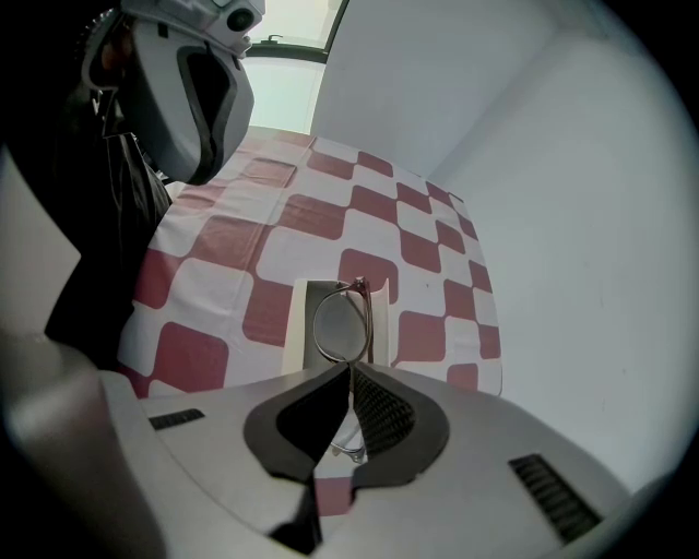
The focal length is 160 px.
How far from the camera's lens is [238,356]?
133 mm

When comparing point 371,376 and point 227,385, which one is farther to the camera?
point 227,385

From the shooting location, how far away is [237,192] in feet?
0.622

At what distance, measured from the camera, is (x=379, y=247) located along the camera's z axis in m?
0.234

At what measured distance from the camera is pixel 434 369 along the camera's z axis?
195mm

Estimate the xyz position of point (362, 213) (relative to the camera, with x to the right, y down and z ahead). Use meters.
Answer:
(0.017, -0.104, 0.247)

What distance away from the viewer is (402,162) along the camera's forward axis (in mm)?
1193

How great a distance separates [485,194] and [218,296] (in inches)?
49.64

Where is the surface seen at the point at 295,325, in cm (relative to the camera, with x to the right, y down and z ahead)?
(-5.2, 4.4, 14.8)

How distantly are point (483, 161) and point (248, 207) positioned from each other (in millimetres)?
1324

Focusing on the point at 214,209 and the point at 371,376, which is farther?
the point at 214,209

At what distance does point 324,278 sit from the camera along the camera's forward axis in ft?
0.624

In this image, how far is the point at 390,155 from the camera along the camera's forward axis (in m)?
1.147

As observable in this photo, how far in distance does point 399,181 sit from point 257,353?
39.1 cm

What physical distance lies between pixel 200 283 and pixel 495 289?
1.096m

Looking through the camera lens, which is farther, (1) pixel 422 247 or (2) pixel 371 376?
(1) pixel 422 247

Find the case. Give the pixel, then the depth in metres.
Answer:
(298, 328), 0.146 metres

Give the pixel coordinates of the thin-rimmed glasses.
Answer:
(341, 326)

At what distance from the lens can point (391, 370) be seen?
9.5cm
